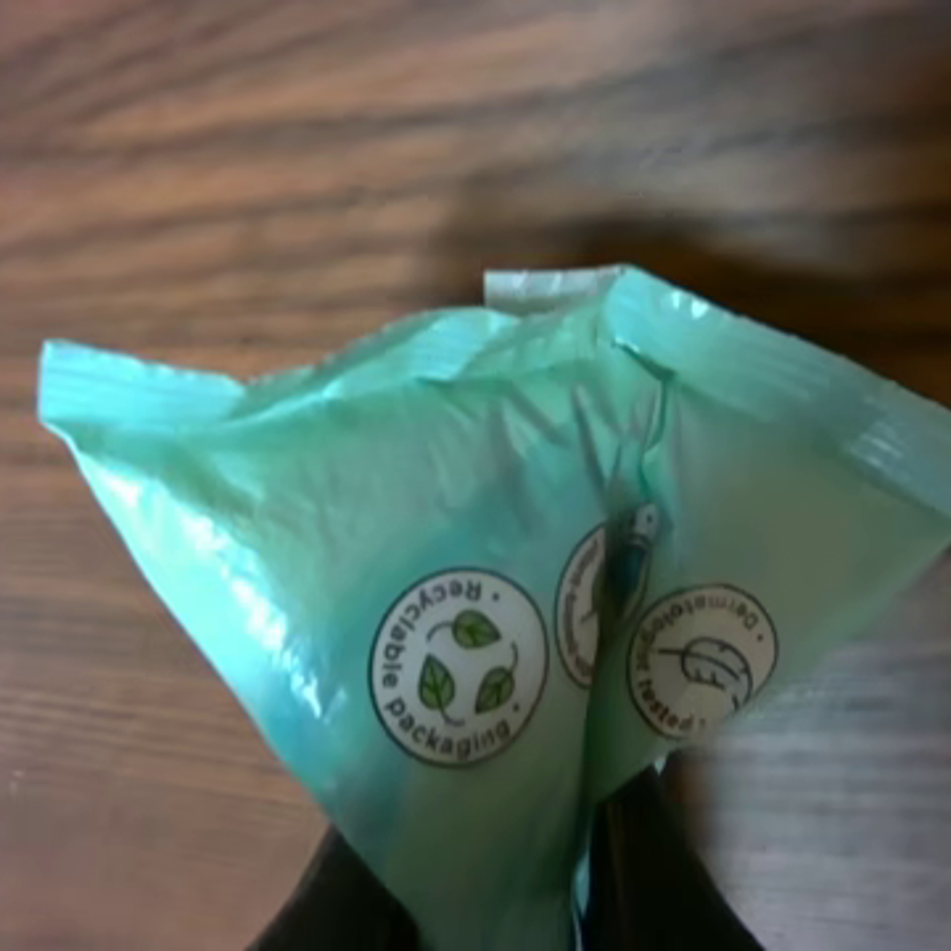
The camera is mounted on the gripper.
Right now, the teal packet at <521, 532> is 3.8 centimeters from the gripper tips.
